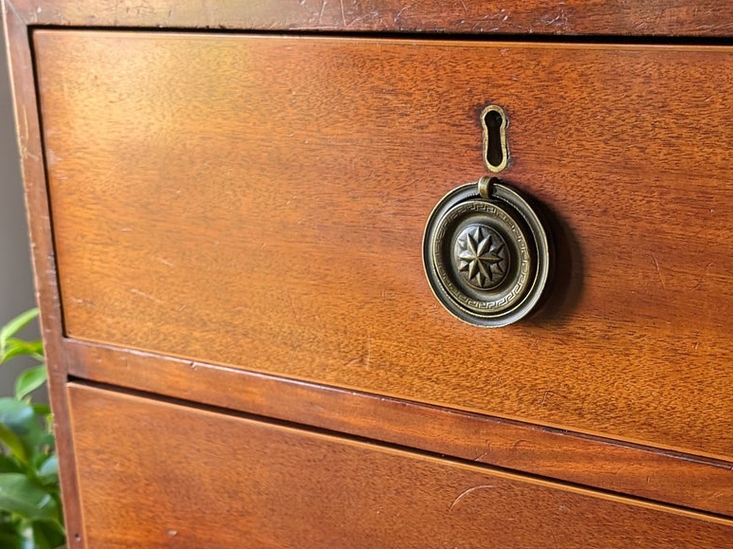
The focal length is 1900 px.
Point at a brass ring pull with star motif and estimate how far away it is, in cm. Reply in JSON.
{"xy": [486, 254], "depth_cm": 81.8}
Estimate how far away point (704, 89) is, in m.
0.766
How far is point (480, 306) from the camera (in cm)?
82.9
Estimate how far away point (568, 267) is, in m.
0.812
